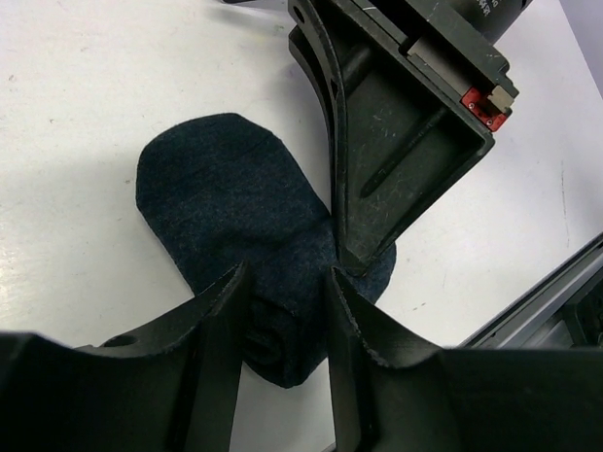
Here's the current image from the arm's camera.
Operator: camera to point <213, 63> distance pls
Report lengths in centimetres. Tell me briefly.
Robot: Looking through the camera, point <213, 63> is about 19.3 cm away.
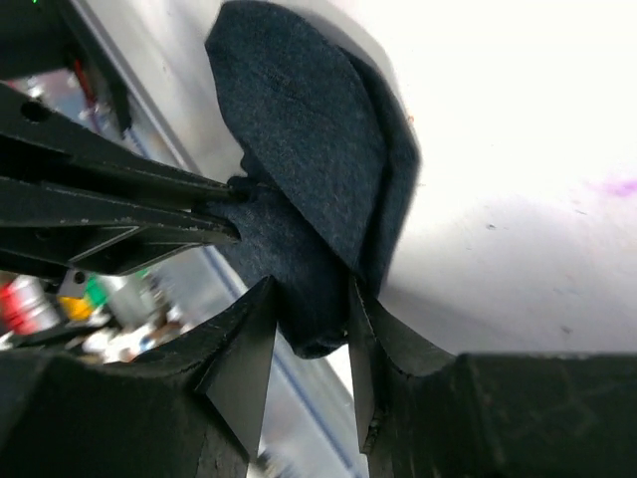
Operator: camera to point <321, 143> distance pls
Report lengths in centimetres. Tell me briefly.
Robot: Looking through the camera, point <321, 143> is about 11.8 cm away.
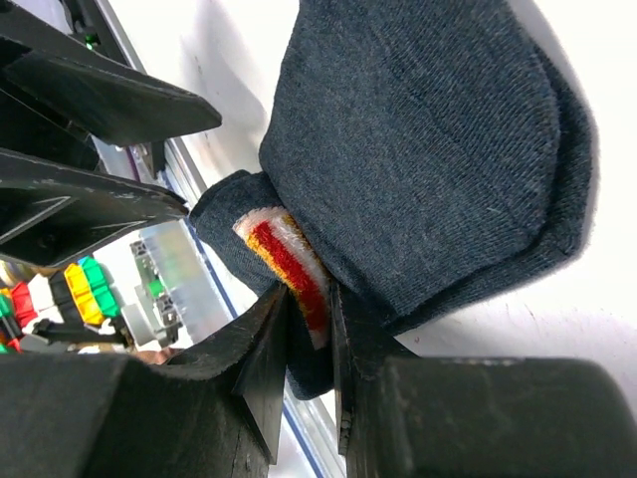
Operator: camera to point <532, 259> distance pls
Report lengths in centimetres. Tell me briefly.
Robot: Looking through the camera, point <532, 259> is about 7.6 cm away.
